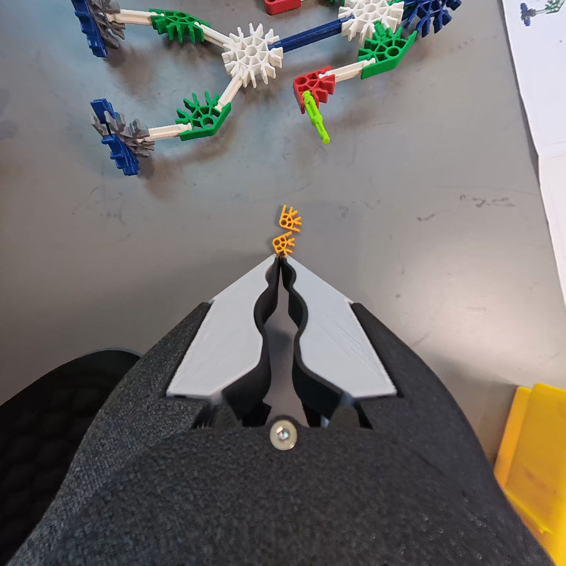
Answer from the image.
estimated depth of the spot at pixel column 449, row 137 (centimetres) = 16.2
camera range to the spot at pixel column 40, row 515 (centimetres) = 13.3
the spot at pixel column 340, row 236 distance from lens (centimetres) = 16.0
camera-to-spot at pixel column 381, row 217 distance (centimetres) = 16.1
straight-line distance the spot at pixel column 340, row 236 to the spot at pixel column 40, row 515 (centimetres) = 23.9
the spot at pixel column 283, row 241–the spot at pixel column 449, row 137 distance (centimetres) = 13.4
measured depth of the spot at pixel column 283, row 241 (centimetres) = 15.7
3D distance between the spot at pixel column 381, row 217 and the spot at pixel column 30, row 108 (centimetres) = 24.6
